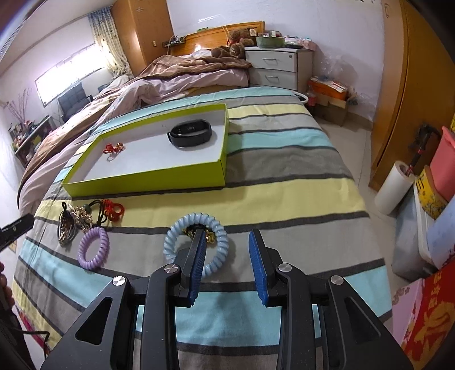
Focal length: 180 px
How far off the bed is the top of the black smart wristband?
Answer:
~2 cm
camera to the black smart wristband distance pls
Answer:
~26 cm
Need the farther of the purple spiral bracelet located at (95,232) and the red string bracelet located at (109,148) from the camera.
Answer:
the red string bracelet
